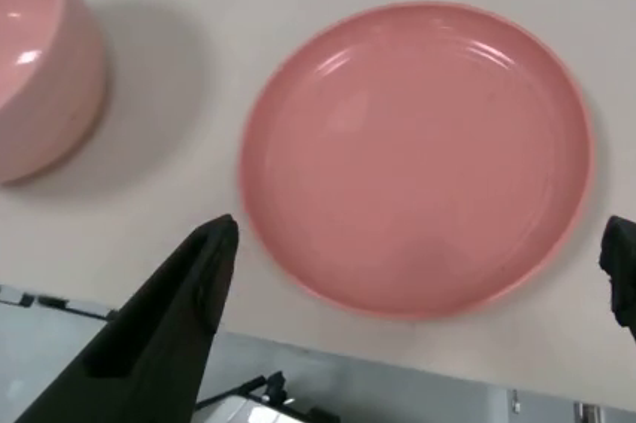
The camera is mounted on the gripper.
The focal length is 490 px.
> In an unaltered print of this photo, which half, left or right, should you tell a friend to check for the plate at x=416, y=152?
right
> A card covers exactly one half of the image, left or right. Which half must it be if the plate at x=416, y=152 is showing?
left
